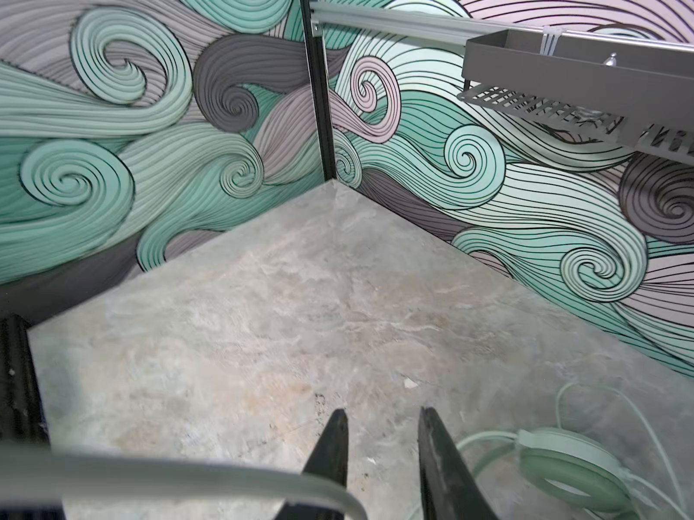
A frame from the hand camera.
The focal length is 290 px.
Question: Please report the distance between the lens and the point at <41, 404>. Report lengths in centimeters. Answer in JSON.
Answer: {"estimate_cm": 50.0}

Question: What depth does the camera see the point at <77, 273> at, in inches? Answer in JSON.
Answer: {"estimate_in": 26.1}

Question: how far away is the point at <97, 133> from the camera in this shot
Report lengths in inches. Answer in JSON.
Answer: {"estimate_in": 22.8}

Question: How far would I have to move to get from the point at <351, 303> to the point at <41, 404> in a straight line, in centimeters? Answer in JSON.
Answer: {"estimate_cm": 48.4}

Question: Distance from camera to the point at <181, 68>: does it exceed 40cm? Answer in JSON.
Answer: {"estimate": true}

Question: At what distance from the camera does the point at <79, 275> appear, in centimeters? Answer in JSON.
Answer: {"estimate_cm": 66.8}

